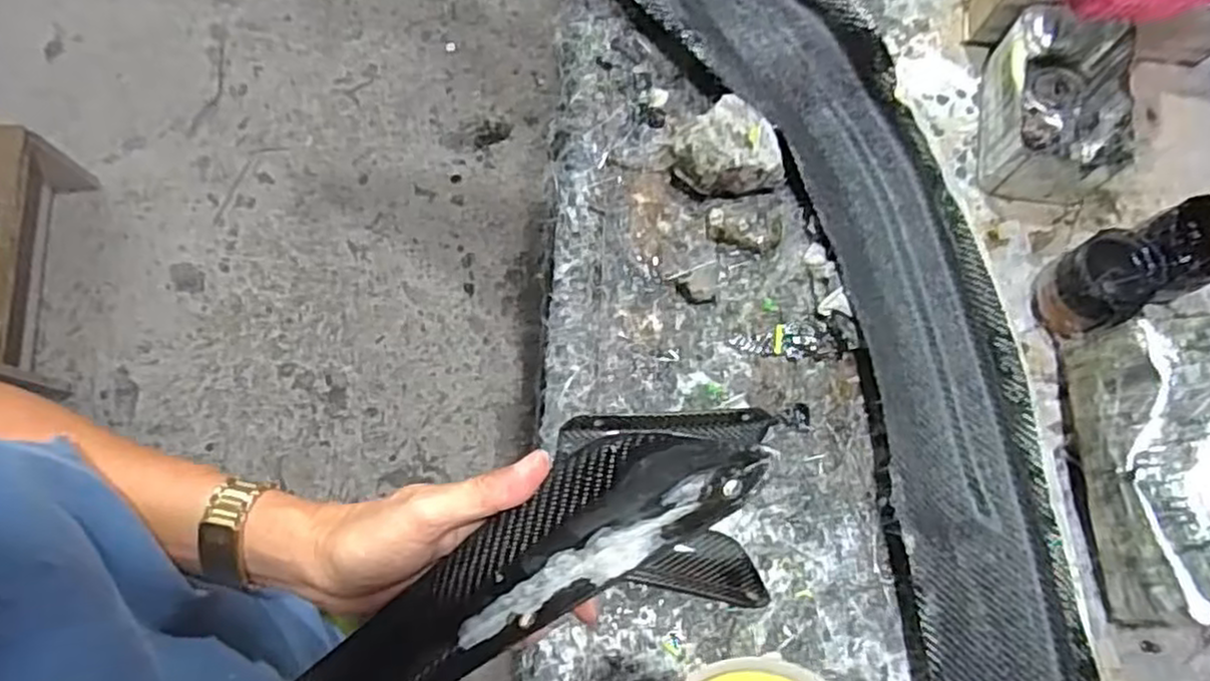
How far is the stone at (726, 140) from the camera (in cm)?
65.4
